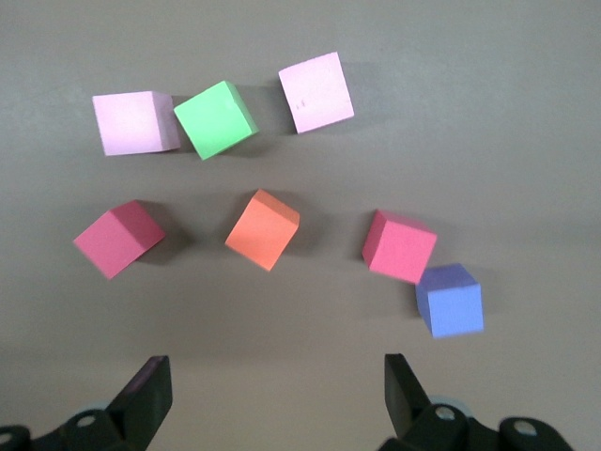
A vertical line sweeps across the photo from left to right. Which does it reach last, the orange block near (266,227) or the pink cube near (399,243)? the pink cube
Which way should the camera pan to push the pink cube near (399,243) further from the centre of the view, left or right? left
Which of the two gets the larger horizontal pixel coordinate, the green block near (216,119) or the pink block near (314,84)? the pink block
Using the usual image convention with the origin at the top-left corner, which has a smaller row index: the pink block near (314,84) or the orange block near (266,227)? the pink block
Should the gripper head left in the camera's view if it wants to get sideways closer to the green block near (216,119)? yes
